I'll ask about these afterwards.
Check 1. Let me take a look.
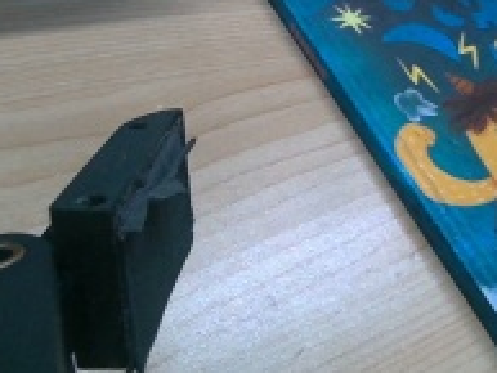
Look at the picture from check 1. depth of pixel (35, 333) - 0.062 m
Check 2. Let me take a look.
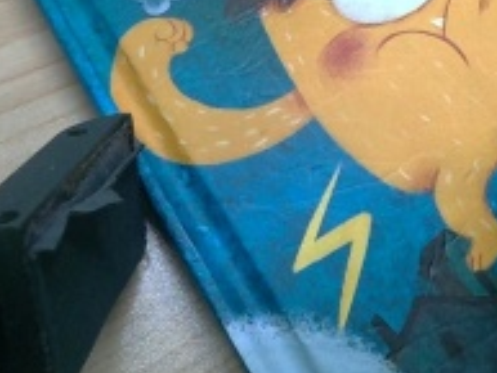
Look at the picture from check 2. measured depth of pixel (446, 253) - 0.089 m
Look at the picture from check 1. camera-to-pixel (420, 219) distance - 0.174 m
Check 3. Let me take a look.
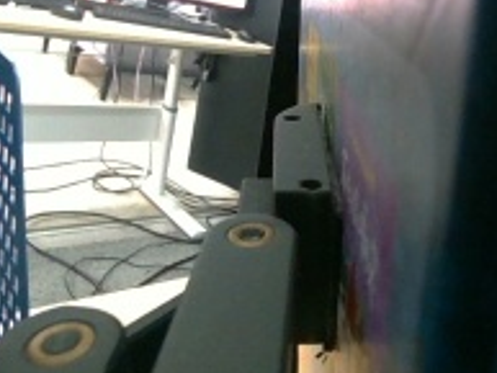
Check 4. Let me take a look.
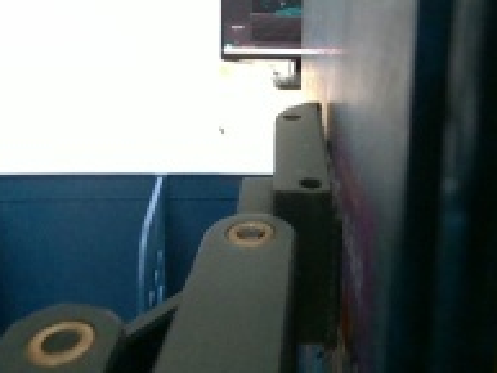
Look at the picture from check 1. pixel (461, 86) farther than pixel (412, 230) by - 0.036 m
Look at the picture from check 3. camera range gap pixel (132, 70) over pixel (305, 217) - 2.482 m
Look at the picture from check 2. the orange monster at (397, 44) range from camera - 0.103 m
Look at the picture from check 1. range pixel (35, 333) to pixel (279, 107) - 0.142 m
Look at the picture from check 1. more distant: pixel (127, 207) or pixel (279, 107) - Pixel (279, 107)
